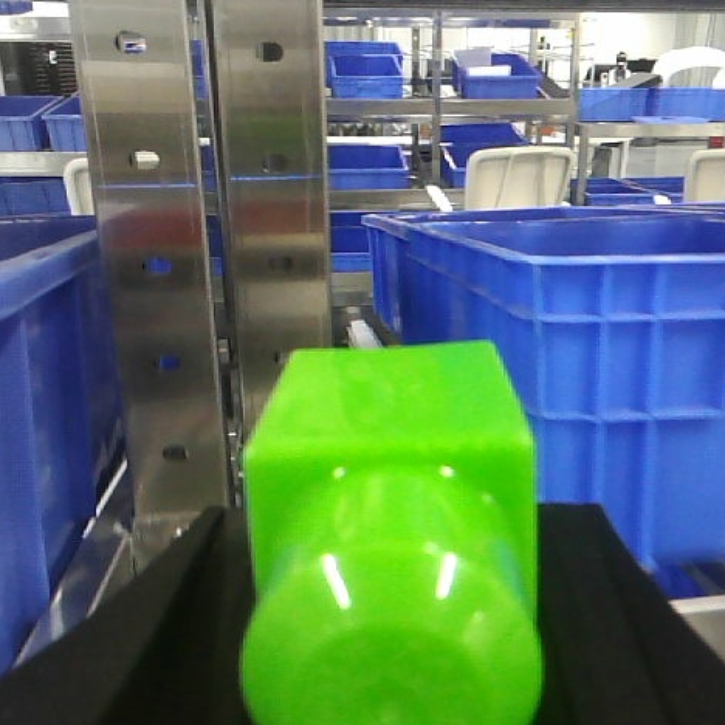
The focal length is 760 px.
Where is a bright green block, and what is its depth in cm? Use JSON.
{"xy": [392, 510], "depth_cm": 8.4}
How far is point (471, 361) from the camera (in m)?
0.115
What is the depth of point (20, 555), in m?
0.339
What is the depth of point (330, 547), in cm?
8.1
